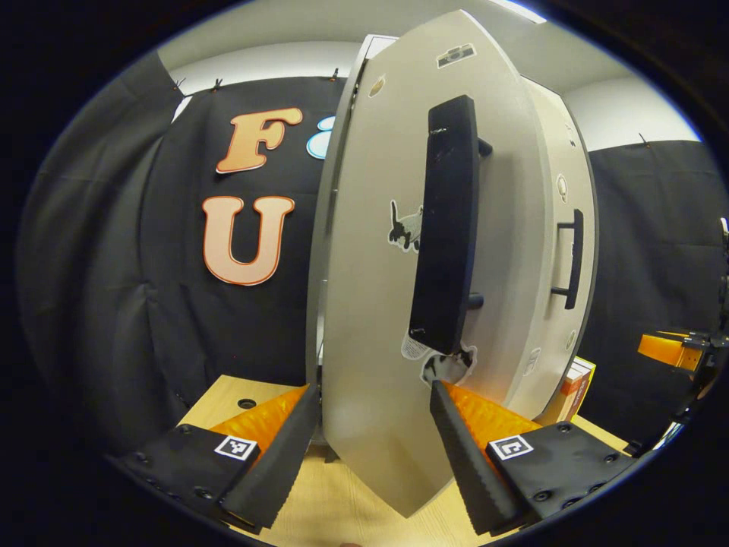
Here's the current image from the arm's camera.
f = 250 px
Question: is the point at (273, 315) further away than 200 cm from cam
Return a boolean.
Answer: false

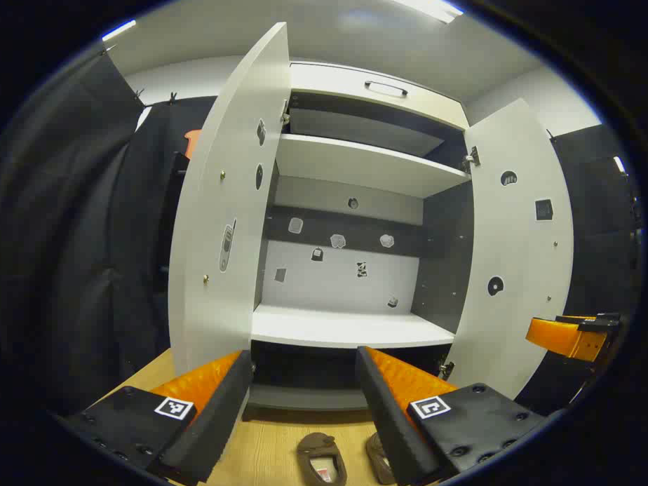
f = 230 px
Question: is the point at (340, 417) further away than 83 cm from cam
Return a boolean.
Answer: false

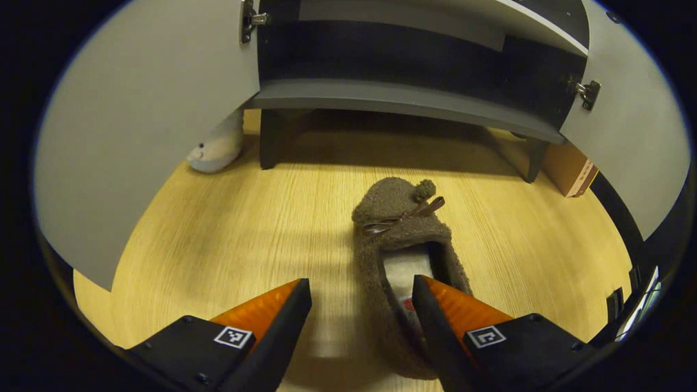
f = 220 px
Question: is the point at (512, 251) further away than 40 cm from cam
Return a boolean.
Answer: false

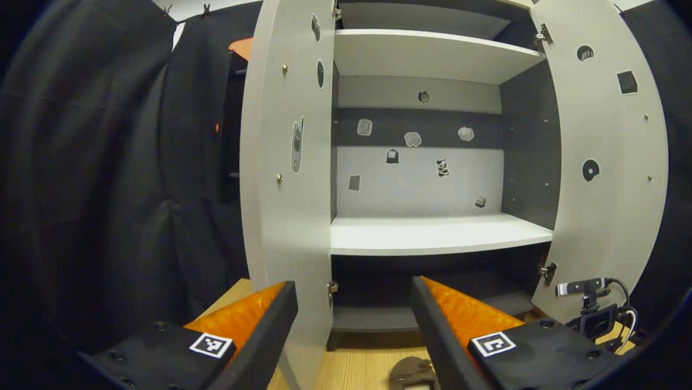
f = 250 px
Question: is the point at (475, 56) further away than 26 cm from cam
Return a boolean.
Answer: true

